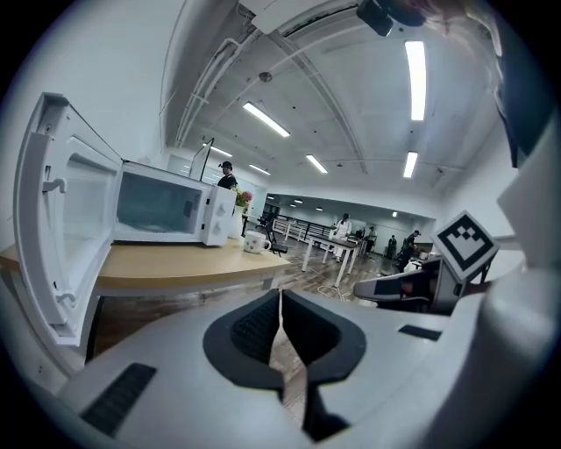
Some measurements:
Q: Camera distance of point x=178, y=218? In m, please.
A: Its depth is about 0.465 meters.
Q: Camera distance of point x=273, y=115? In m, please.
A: Its depth is about 3.055 meters.
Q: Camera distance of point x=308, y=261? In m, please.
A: Its depth is about 3.232 meters.
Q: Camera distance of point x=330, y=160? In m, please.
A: Its depth is about 4.539 meters.
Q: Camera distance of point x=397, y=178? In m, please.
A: Its depth is about 3.764 meters.
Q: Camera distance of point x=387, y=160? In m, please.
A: Its depth is about 3.107 meters.
